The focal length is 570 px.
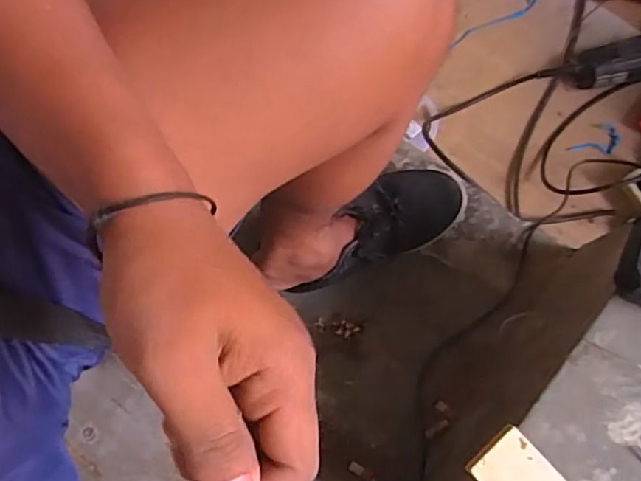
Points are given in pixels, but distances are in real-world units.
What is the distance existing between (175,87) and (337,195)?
171 mm

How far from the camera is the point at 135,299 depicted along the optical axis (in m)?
0.190

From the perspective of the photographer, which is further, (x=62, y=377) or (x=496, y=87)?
(x=496, y=87)

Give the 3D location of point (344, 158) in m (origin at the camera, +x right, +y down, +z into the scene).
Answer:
(0.017, -0.054, 0.385)

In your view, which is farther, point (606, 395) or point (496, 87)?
point (496, 87)

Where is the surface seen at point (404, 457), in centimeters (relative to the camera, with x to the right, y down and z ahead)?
(9.9, 25.6, 66.7)

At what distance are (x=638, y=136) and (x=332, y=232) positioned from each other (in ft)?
1.839

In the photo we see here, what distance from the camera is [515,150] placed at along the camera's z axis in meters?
0.890

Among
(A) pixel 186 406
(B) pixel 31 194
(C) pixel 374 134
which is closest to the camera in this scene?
(A) pixel 186 406

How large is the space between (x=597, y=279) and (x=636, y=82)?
1.369 feet

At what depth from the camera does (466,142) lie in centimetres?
90.6

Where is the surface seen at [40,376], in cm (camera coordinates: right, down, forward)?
(-17.4, 8.5, 35.7)

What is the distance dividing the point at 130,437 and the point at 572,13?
916 millimetres

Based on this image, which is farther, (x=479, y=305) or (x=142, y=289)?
(x=479, y=305)

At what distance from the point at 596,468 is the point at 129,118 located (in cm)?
43.4

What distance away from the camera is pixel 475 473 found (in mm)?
434

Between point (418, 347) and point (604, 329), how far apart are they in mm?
262

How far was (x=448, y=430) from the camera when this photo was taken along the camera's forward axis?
0.668 meters

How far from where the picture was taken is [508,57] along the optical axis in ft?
3.074

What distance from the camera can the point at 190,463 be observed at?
0.185 meters

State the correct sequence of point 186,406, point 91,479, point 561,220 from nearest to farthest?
point 186,406
point 91,479
point 561,220

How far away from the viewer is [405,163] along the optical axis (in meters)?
0.762

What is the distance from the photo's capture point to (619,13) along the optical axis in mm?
999
